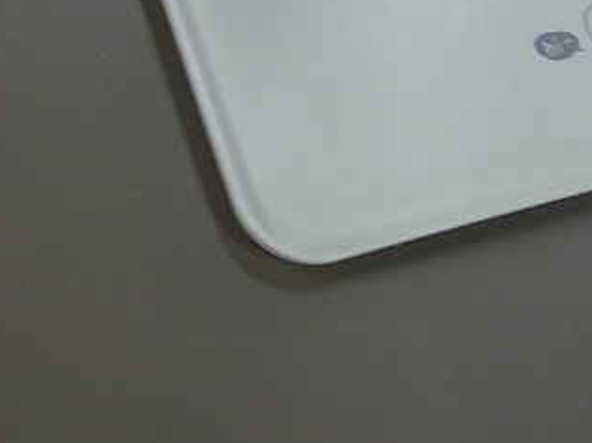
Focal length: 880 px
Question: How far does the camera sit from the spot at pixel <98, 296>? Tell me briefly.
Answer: Maybe 13.6 inches.

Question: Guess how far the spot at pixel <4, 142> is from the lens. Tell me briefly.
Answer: It's 13.8 inches away.

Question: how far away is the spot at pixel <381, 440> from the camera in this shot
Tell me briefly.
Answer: About 14.4 inches.

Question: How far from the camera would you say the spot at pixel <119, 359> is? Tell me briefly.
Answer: Around 13.4 inches.

